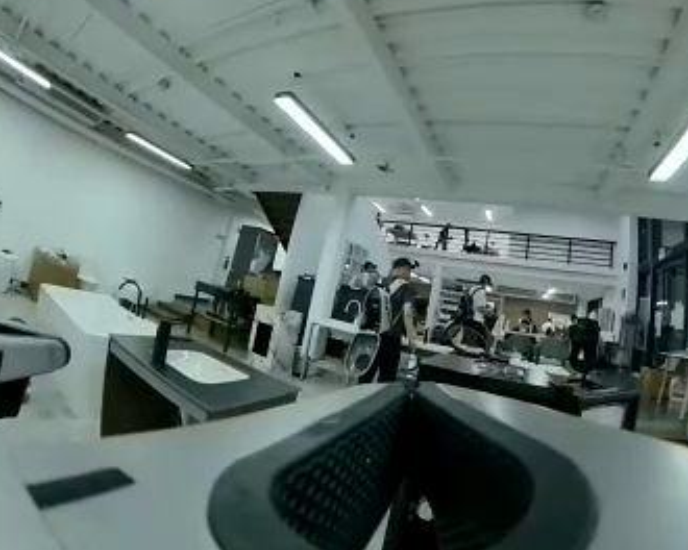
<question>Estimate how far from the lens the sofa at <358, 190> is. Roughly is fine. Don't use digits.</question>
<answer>No sofa visible.</answer>
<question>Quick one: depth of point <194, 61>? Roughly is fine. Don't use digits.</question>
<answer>Two hundred forty-four centimetres.</answer>
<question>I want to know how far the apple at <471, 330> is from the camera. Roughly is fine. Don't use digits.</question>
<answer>No apple visible.</answer>
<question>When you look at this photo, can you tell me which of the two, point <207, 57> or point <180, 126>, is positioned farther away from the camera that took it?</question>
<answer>Point <180, 126>.</answer>
